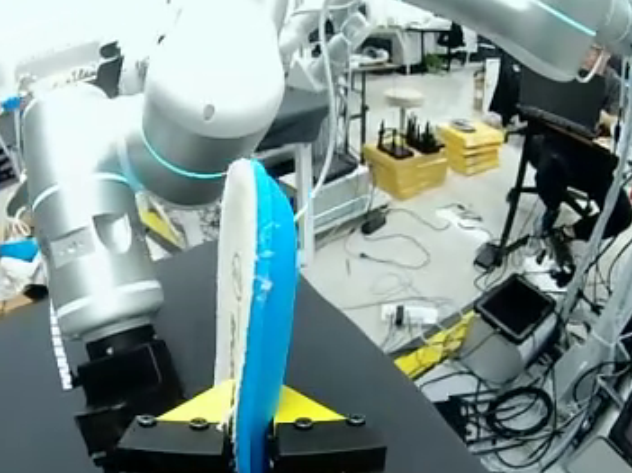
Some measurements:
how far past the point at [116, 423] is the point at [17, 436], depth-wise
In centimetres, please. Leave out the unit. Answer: 11.9
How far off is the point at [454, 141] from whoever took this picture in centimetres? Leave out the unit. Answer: 255.8
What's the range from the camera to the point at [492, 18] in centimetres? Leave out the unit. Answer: 37.6
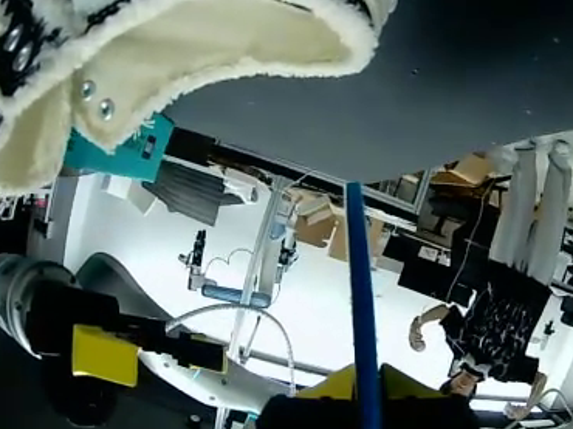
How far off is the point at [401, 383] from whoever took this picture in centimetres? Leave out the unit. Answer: 8.0
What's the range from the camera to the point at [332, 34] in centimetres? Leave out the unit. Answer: 10.3
